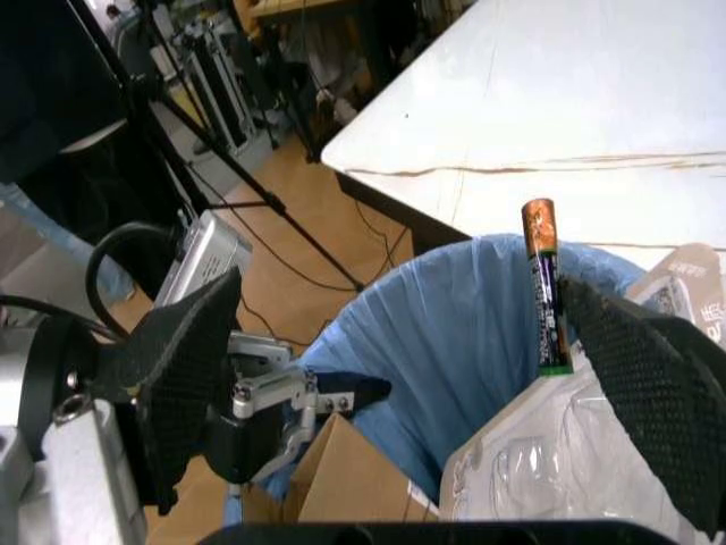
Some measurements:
1. How far from the camera would you say the spot at (283, 239) is?
Roughly 72 inches from the viewpoint.
2. How far from the camera would you say the spot at (349, 64) is?
Roughly 78 inches from the viewpoint.
3. How far from the camera would you say the spot at (433, 160) is?
Roughly 15 inches from the viewpoint.
